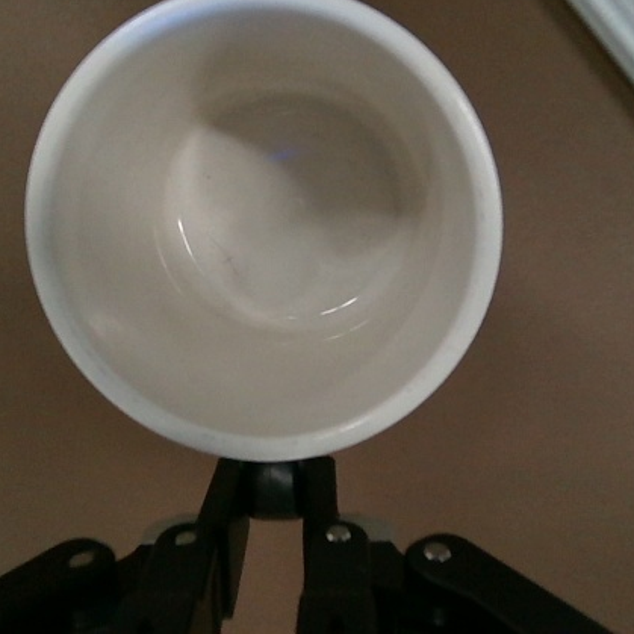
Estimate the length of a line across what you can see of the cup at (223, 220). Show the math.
Physical size ≈ 10.4 cm
Endpoints: (26, 220), (500, 220)
Apparent size = 500 - 26 = 474 px
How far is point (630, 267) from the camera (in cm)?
24.9
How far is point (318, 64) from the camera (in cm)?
15.2
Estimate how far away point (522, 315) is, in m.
0.25
